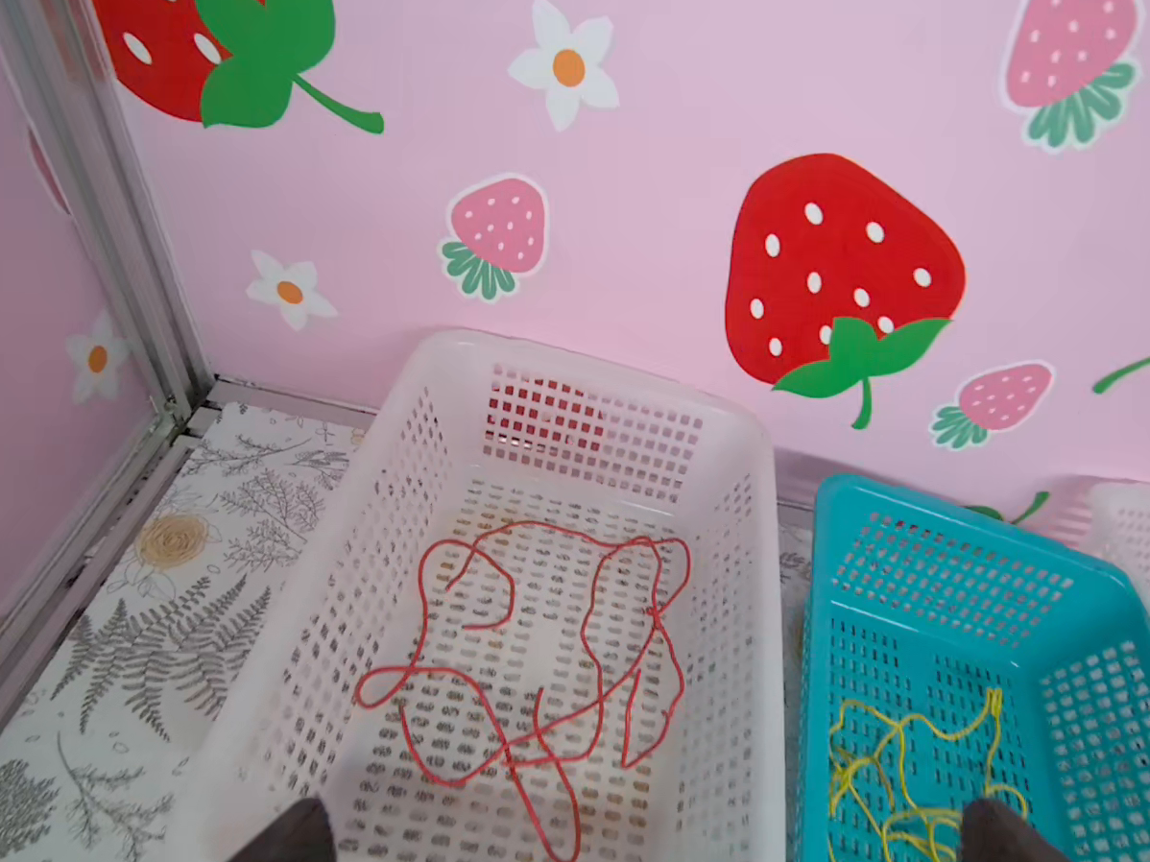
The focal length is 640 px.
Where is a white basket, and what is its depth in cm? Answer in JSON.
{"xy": [516, 430], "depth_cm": 51.1}
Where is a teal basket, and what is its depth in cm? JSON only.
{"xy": [958, 607], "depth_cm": 51.7}
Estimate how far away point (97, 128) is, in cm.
38.4
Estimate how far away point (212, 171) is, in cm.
42.4
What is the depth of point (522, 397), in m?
0.494
